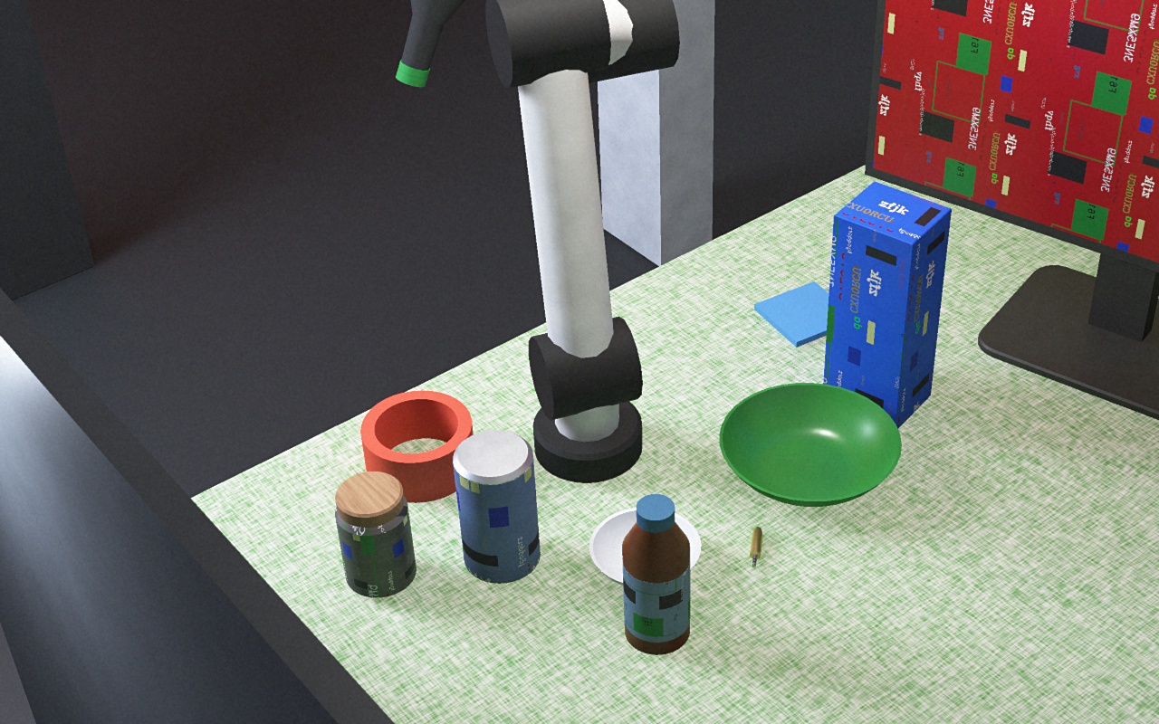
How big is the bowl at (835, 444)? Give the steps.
Real size ≈ 16.1 cm
Edges: (720, 444), (901, 444)
Apparent size = 901 − 720 = 181 px
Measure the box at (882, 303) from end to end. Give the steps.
Real size ≈ 19.8 cm
Edges: (871, 400), (895, 189)
Apparent size = √((895 − 871)² + (400 − 189)²) = 212 px
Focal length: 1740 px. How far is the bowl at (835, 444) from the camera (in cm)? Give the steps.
Depth = focal length × real size ÷ apparent size = 1740 × 16.1 ÷ 181 = 154.8 cm
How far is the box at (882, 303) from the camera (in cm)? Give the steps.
Depth = focal length × real size ÷ apparent size = 1740 × 19.8 ÷ 212 = 162.5 cm
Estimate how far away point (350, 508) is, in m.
1.413
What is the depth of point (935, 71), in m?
1.652
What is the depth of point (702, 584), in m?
1.467
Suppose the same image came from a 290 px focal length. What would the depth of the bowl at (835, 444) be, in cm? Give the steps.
Depth = focal length × real size ÷ apparent size = 290 × 16.1 ÷ 181 = 25.8 cm
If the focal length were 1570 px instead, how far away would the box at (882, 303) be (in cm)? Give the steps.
Depth = focal length × real size ÷ apparent size = 1570 × 19.8 ÷ 212 = 146.6 cm
